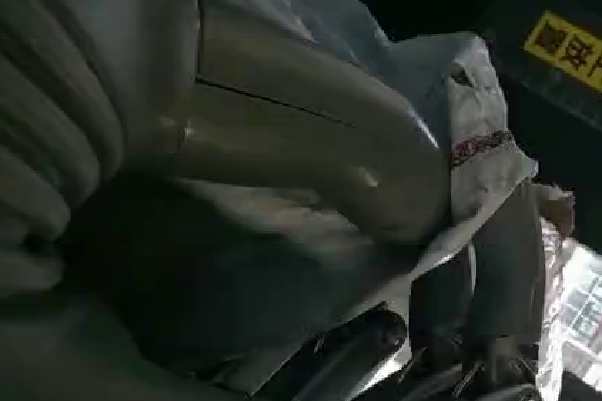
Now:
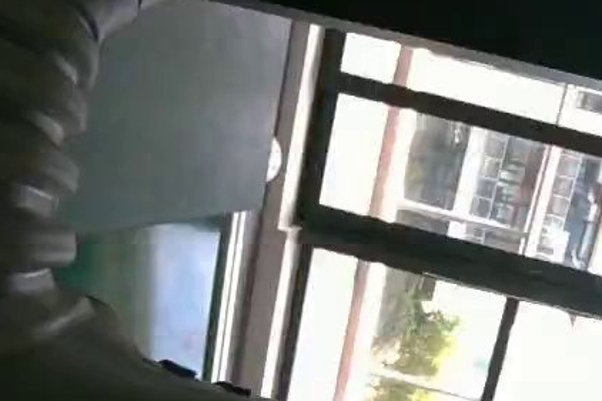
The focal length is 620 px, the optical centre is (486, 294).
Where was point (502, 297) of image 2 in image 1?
out of view
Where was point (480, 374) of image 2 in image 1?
out of view
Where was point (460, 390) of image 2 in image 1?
out of view
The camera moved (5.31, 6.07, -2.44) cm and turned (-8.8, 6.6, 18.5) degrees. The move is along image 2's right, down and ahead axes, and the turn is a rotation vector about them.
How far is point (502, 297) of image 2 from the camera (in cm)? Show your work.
In image 1: out of view, so can't triangulate
Depth: about 276.9 cm
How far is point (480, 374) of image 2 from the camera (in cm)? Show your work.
In image 1: out of view, so can't triangulate
Depth: about 285.8 cm
